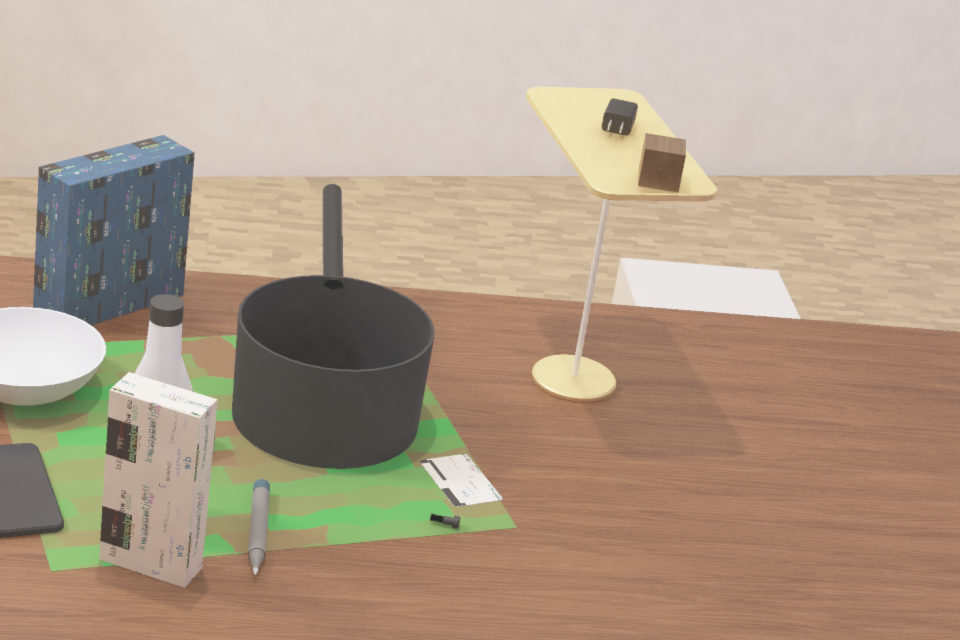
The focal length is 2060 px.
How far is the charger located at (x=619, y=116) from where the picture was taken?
I'd estimate 2.14 m.
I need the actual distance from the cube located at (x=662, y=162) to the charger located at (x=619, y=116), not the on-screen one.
About 0.13 m.
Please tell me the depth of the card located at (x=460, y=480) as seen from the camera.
Roughly 2.07 m from the viewpoint.
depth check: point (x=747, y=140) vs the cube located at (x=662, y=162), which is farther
Point (x=747, y=140) is more distant.
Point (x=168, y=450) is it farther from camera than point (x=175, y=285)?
no
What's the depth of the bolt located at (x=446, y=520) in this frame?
1.99 m, roughly.
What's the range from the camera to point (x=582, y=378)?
Somewhere near 2.27 m.
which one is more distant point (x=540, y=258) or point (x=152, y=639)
Point (x=540, y=258), by depth.
